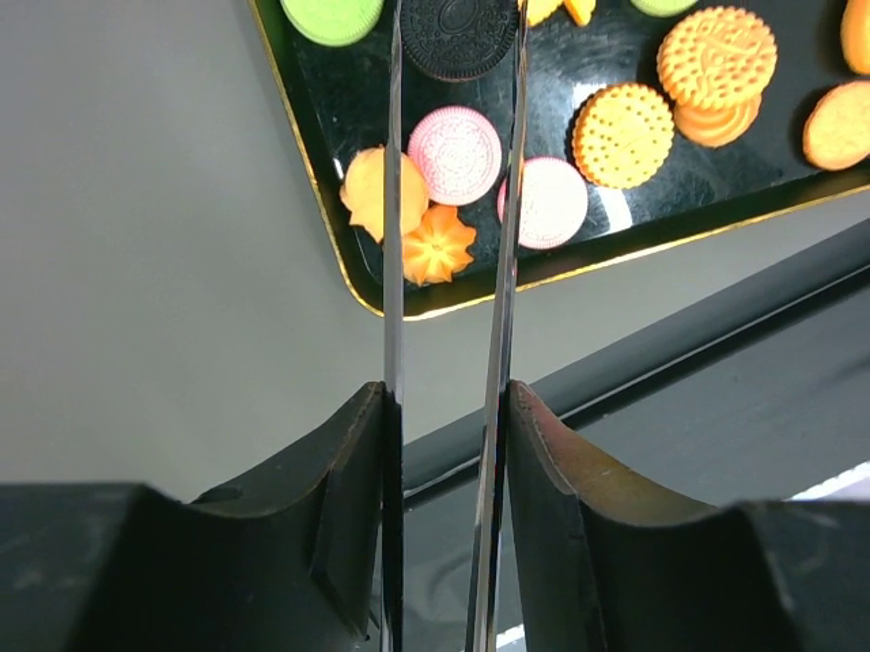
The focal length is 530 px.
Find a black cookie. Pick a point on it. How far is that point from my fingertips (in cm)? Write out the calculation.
Where the fingertips would meet: at (445, 395), depth ≈ 14.9 cm
Black cookie: at (460, 34), depth ≈ 16.4 cm
Forward = object depth − fingertip depth = 16.4 − 14.9 = 1.5 cm
Right of the fingertips ≈ 0.5 cm
Down from the fingertips ≈ -11.0 cm
Distance = √(forward² + right² + down²) = √(1.5² + 0.5² + (-11.0)²) = 11.1 cm
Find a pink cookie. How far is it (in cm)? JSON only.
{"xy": [454, 152], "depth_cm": 24.8}
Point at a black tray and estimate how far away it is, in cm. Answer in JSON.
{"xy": [612, 61], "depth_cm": 24.9}
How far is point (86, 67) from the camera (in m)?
0.232
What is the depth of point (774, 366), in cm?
31.5
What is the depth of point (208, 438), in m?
0.296
